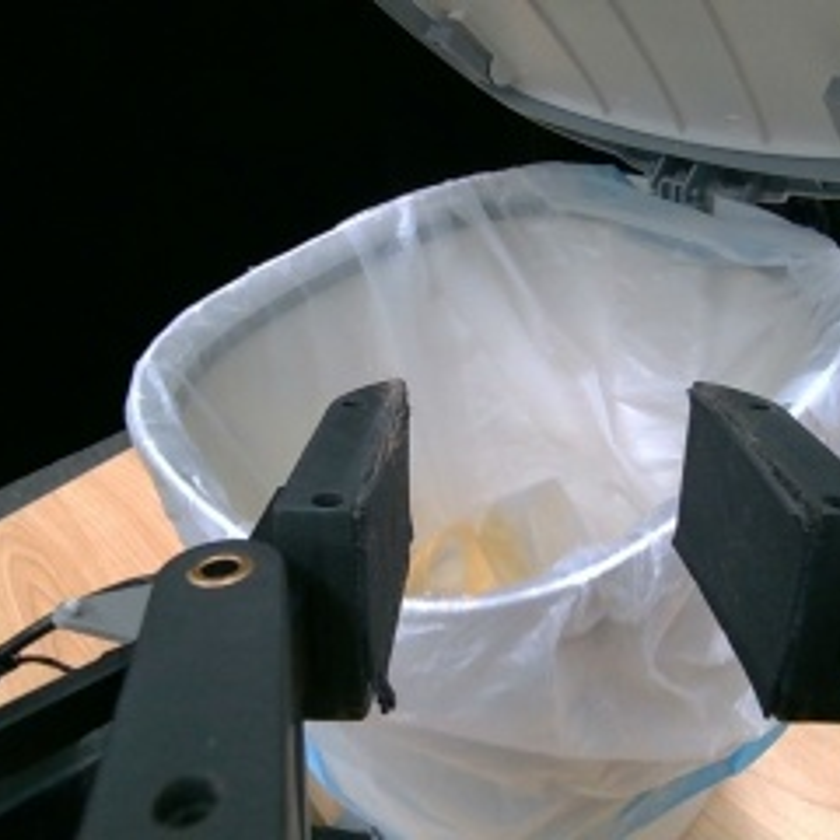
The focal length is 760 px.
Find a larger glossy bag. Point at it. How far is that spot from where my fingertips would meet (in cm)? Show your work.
Where the fingertips would meet: pixel (545, 464), depth: about 11.2 cm
Larger glossy bag: pixel (530, 288), depth: about 33.3 cm
Forward = object depth - fingertip depth = 33.3 - 11.2 = 22.1 cm
Right of the fingertips: about 1.1 cm
Down from the fingertips: about -6.4 cm
Distance = sqrt(forward^2 + right^2 + down^2) = sqrt(22.1^2 + 1.1^2 + (-6.4)^2) = 23.0 cm
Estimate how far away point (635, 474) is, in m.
0.352
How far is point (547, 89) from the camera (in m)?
0.289
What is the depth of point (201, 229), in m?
1.190
